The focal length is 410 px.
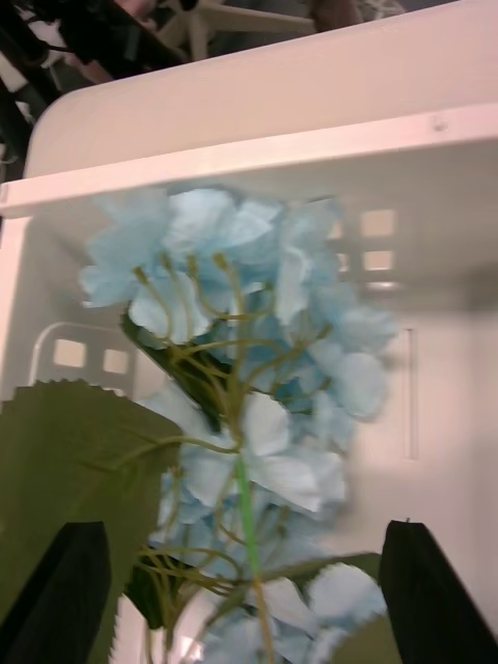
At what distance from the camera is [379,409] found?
24.3 centimetres

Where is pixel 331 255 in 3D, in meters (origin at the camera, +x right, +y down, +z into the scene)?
(0.045, -0.041, 0.216)

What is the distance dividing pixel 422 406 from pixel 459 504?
0.06m

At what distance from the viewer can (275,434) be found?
191mm

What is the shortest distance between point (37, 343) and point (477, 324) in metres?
0.25

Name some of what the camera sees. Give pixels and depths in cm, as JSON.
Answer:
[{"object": "blue flower", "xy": [249, 342], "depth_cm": 19.6}]

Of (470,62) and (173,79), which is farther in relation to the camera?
(173,79)

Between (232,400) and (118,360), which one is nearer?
(232,400)

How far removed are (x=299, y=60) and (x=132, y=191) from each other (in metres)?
0.22

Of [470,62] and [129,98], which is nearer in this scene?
[470,62]

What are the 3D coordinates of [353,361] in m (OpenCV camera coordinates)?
(0.059, 0.016, 0.226)

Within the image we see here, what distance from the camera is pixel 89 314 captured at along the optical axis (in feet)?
0.85

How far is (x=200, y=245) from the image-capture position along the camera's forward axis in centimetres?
18.2

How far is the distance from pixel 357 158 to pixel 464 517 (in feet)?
0.64

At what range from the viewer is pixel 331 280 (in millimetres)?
207

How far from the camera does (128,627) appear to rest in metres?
0.27

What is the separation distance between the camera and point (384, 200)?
0.18m

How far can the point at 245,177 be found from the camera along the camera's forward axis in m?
0.17
